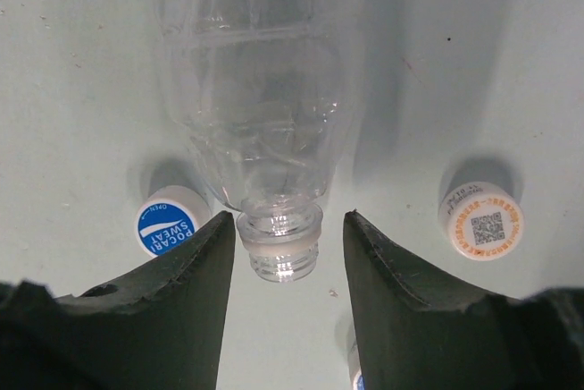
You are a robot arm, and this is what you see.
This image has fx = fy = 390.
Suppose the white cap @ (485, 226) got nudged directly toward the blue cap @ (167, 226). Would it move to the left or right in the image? left
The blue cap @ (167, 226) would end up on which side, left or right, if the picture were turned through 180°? right
